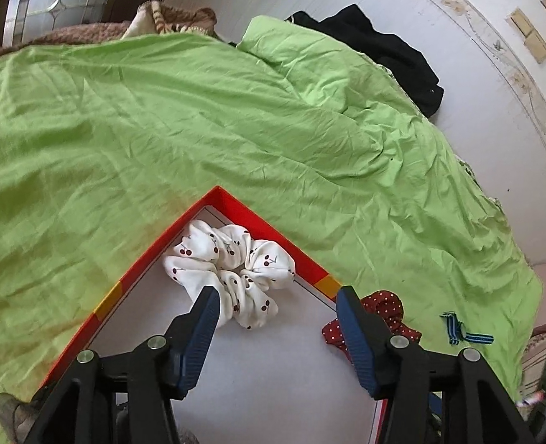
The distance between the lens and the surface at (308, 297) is 22.9cm.
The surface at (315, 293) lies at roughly 23.6cm from the camera.
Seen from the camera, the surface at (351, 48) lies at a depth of 40.4cm.
